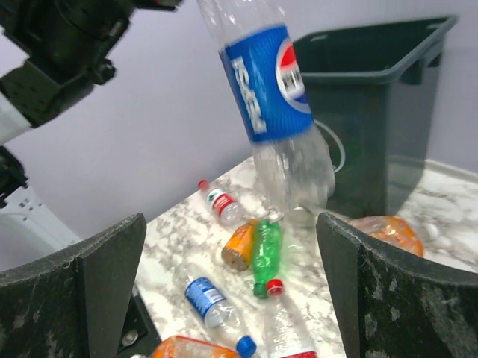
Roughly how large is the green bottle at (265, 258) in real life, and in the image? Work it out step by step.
True span ~ 15.8 cm
Endpoints: (262, 298), (269, 221)
Span in the image = sqrt((269 - 262)**2 + (298 - 221)**2) = 77 px
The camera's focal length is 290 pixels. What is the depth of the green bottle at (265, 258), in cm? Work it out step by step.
Depth = focal length * true span / span in the image = 290 * 15.8 / 77 = 59.5 cm
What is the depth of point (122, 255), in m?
0.12
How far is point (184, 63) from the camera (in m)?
0.82
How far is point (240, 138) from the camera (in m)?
1.01
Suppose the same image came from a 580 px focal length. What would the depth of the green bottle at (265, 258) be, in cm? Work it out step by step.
Depth = focal length * true span / span in the image = 580 * 15.8 / 77 = 119.0 cm
